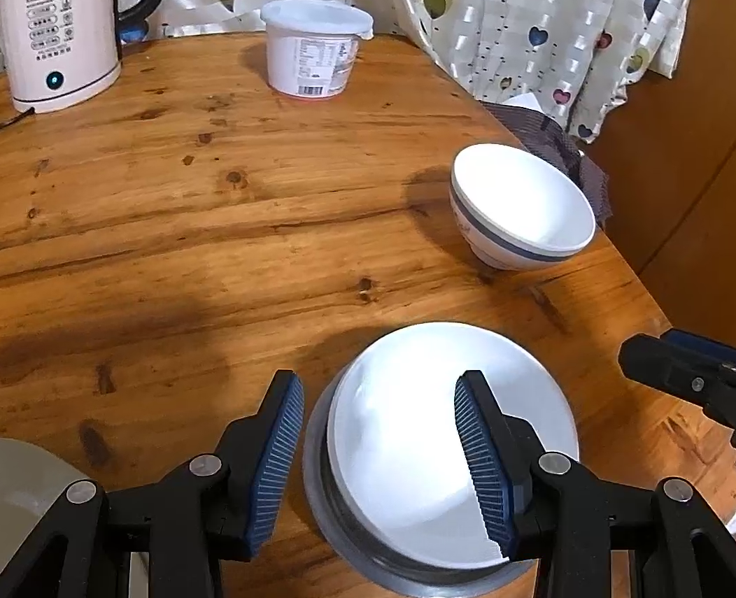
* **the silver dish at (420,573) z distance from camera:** 14.8 cm
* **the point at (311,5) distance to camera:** 38.3 cm
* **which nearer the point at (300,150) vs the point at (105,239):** the point at (105,239)
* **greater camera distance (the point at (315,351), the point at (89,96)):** the point at (89,96)
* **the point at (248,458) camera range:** 8.4 cm
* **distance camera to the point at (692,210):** 75.7 cm
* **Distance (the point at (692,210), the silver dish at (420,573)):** 98.8 cm
